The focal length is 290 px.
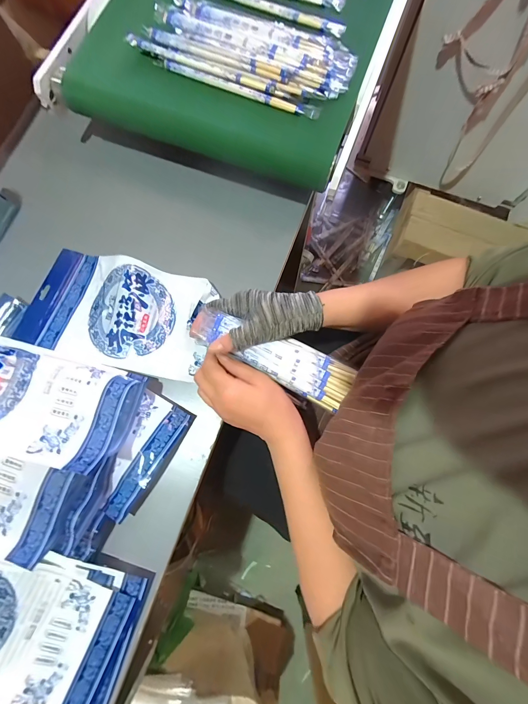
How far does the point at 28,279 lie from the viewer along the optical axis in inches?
18.98

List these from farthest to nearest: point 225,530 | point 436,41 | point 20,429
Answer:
point 225,530 → point 436,41 → point 20,429

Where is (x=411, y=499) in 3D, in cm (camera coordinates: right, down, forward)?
(9.5, 9.6, 19.0)

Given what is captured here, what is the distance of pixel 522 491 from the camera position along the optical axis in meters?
0.156

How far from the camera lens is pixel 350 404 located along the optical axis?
265 millimetres

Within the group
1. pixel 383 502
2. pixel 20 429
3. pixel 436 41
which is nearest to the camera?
pixel 383 502

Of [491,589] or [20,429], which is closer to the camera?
[491,589]

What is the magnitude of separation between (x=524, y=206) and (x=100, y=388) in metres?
1.113

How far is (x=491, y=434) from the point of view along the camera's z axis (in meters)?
0.180

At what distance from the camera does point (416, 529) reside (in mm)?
184

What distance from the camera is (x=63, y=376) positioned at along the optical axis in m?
0.341

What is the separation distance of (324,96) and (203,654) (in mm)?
1012

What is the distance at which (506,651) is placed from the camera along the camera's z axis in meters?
0.134

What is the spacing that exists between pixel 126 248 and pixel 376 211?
91.2 cm

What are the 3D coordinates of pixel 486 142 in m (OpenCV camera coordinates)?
(0.581, -0.549, 0.769)

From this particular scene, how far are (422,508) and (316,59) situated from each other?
49.8 centimetres

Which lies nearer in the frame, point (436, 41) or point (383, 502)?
point (383, 502)

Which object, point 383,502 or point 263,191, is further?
point 263,191

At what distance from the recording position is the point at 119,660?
0.343 meters

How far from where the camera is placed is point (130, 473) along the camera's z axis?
13.78 inches

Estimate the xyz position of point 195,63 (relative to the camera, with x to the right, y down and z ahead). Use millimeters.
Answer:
(-87, -366, 373)

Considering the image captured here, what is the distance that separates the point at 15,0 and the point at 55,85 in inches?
14.65

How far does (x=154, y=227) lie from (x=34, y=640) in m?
0.573
